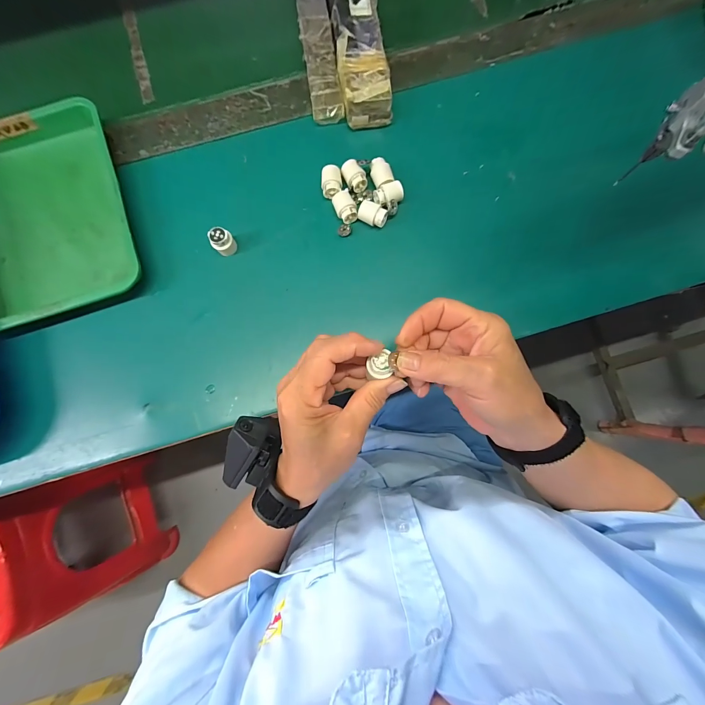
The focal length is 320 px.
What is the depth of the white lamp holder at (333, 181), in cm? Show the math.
Edge pixels: (330, 164), (329, 199)
True size ≈ 3.7 cm
Size in pixels = √((330 − 329)² + (199 − 164)²) = 35 px
Depth = focal length × true size ÷ size in pixels = 320 × 3.7 ÷ 35 = 33.8 cm
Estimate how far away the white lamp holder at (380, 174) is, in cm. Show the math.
Edge pixels: (375, 158), (385, 183)
True size ≈ 2.9 cm
Size in pixels = √((385 − 375)² + (183 − 158)²) = 27 px
Depth = focal length × true size ÷ size in pixels = 320 × 2.9 ÷ 27 = 34.4 cm
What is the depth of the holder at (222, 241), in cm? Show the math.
Edge pixels: (212, 227), (233, 255)
True size ≈ 3.5 cm
Size in pixels = √((233 − 212)² + (255 − 227)²) = 35 px
Depth = focal length × true size ÷ size in pixels = 320 × 3.5 ÷ 35 = 32.0 cm
